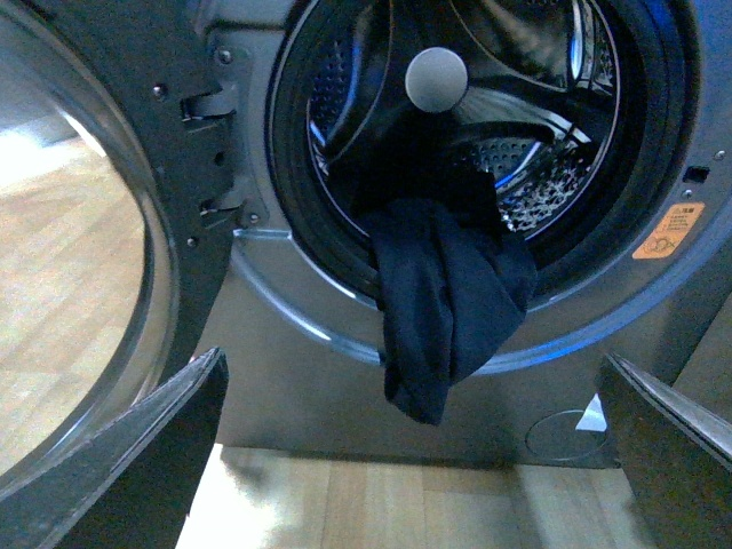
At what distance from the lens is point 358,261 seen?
1.728ft

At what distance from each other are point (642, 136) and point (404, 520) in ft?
1.748

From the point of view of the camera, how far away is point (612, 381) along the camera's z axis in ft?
0.313

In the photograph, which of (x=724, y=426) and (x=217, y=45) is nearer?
(x=724, y=426)

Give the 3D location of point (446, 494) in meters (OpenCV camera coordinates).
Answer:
(0.114, 0.298, 0.634)

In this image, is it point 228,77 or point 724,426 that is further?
point 228,77

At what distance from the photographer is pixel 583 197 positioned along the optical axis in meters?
0.501

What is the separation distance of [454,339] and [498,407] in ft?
0.490

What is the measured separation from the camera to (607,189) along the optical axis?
0.476 meters

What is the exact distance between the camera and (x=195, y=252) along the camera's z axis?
1.234 feet

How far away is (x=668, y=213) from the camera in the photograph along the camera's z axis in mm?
432

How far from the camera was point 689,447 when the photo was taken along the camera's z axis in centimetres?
7.5

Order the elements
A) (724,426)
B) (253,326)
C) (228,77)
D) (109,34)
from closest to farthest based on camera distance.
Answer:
1. (724,426)
2. (109,34)
3. (228,77)
4. (253,326)

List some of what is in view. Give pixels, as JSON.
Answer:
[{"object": "open door", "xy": [80, 229]}, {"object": "washing machine", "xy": [287, 379]}]

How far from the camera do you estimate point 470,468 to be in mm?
665

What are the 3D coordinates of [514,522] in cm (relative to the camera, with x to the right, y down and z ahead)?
(19.9, 32.3, 60.7)

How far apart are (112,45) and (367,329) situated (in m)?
0.349

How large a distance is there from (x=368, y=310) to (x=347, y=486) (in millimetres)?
294
